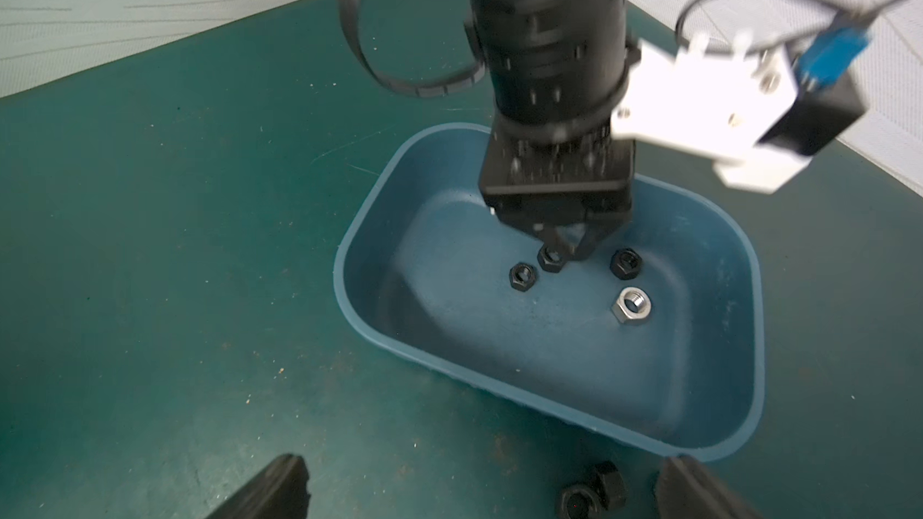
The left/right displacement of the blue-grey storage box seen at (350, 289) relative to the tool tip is 3 inches to the left.
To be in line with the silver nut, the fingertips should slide 5 inches to the right.
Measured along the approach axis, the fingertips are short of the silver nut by 7 inches.
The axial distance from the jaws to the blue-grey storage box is 5 inches.
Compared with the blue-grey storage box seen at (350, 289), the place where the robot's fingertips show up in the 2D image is lower.
